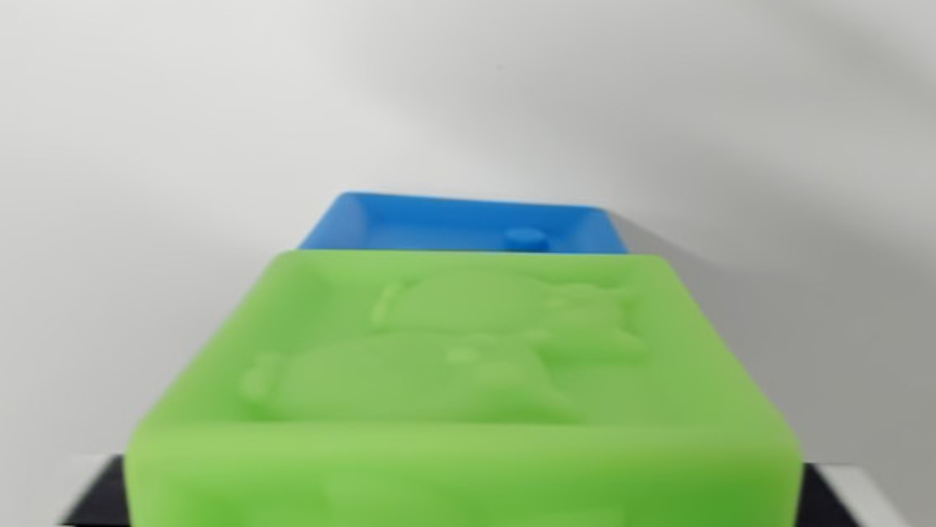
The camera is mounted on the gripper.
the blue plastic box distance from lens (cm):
14.8
